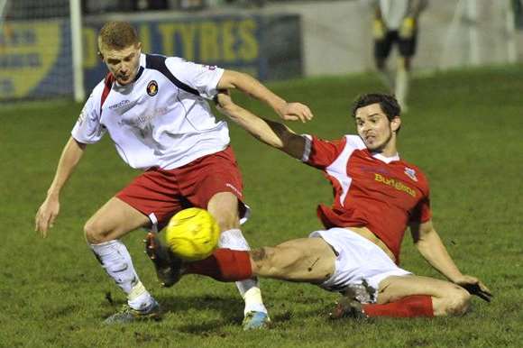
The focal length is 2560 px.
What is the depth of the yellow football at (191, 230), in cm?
1246.1
